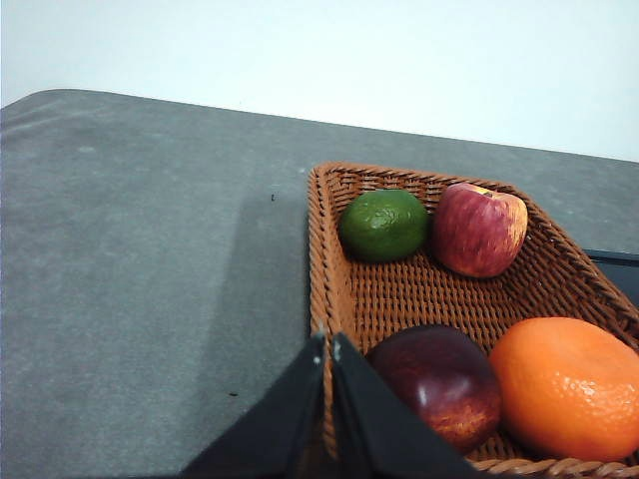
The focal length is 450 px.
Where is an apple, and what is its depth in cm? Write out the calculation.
Position in the image: (480, 224)
Opposite edges: (434, 220), (523, 243)
Apparent span = sqrt((523 - 434)^2 + (243 - 220)^2) = 92 px
Actual span: about 6.8 cm
Depth = focal length * actual span / apparent span = 450 * 6.8 / 92 = 33.3 cm
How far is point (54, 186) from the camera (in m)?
0.425
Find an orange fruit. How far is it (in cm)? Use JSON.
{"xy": [566, 374], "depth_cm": 21.2}
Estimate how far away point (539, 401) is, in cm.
21.1
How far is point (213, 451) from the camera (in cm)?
7.4
